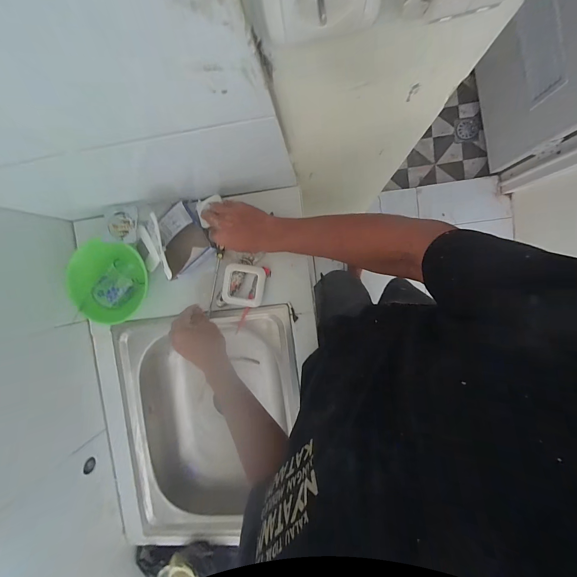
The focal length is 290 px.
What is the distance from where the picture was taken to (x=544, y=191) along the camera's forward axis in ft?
3.539

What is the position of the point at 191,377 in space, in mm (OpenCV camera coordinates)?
(-259, 237, 781)

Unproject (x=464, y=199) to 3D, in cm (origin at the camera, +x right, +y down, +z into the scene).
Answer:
(78.4, -39.6, 130.2)

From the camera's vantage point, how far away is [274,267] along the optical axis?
1.948ft

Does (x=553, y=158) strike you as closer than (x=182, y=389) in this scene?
No

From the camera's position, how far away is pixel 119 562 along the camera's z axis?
0.643 meters

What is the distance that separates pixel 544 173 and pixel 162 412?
1475mm

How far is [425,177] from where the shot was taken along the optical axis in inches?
54.29

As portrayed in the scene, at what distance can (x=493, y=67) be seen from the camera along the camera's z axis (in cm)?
109.1

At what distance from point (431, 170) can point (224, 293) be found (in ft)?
4.131

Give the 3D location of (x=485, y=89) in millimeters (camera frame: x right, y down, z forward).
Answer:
(793, -805, 1177)

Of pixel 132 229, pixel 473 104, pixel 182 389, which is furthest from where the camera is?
pixel 473 104

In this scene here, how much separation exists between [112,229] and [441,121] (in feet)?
4.838

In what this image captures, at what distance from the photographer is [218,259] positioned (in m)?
0.586

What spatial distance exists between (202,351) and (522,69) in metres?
1.358

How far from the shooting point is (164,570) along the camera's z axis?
0.652m

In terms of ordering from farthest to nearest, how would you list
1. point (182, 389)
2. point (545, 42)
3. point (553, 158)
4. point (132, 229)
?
1. point (553, 158)
2. point (545, 42)
3. point (182, 389)
4. point (132, 229)

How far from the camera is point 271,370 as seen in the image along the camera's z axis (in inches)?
29.28

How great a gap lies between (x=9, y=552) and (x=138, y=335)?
378 millimetres

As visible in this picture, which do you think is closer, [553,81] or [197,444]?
[197,444]

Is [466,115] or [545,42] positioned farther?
[466,115]

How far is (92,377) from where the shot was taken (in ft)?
2.144

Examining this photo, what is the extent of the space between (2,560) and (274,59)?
0.769 metres
